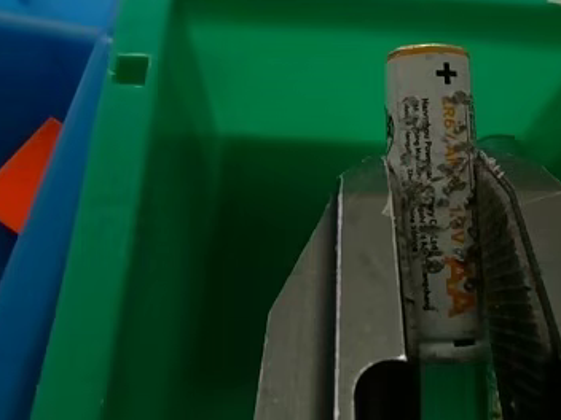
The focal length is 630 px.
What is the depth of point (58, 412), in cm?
9.1
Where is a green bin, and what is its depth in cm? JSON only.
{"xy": [239, 155], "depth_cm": 17.5}
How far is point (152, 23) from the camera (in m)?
0.122
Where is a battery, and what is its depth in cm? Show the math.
Pixel: (431, 112)
Endpoints: (428, 44), (437, 358)
Size in pixels = √((437 - 428)² + (358 - 44)²) = 314 px
Physical size ≈ 4.6 cm
Depth = focal length · physical size / size in pixels = 630 · 4.6 / 314 = 9.2 cm
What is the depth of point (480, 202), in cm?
8.9
